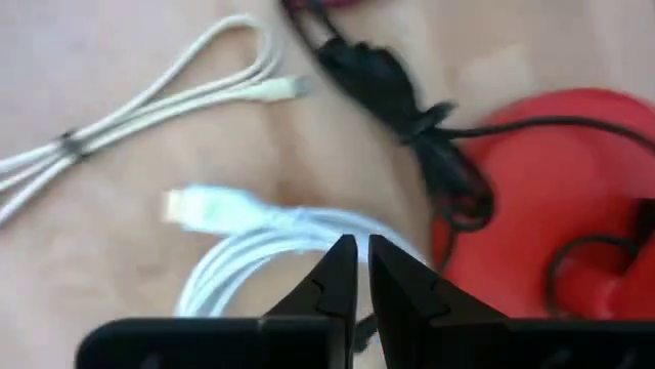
sensor-to-spot at (63, 60) distance (inches) = 5.7
the spot at (143, 66) distance to camera (inches) = 5.9
viewer distance to the spot at (485, 25) (inches) = 7.0
the spot at (412, 105) vs the spot at (312, 198) farther = spot at (312, 198)
distance camera to the spot at (128, 293) (inches) = 6.3
depth to the spot at (44, 280) (inches) = 6.0
